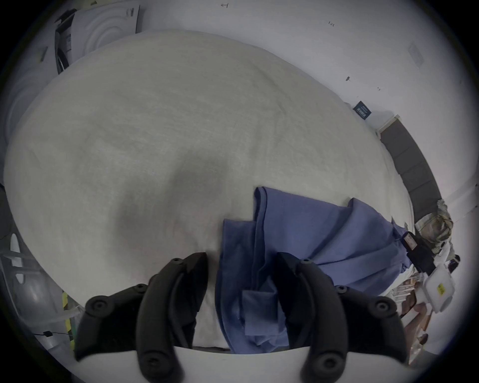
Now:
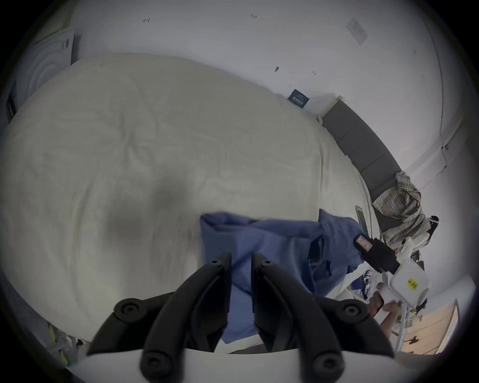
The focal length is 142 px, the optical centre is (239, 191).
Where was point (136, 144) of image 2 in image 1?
[292, 121]
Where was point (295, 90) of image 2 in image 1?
[360, 102]
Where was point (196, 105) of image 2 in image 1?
[312, 102]
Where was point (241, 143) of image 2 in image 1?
[350, 147]
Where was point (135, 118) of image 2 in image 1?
[275, 95]
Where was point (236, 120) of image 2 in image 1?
[340, 124]
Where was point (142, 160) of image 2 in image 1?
[304, 139]
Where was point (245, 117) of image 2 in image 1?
[343, 123]
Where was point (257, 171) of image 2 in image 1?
[363, 174]
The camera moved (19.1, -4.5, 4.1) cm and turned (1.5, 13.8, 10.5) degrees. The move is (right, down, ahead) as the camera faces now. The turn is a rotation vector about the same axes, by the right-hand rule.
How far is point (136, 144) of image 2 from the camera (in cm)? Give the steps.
Same point in image 1: (292, 121)
Lens distortion: too large to triangulate
Depth: about 19.4 cm
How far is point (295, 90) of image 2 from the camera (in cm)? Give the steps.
Same point in image 1: (360, 102)
Lens distortion: too large to triangulate
Depth: about 90.4 cm
